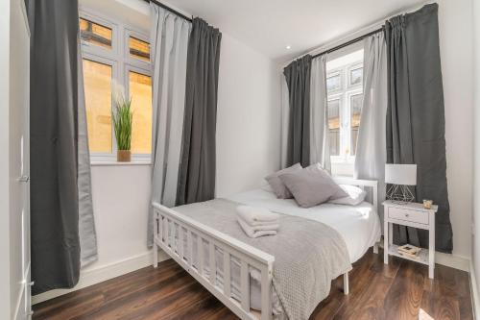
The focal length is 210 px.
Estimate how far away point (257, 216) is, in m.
1.375
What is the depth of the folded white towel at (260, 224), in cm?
136.3
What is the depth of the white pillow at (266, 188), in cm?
284.3
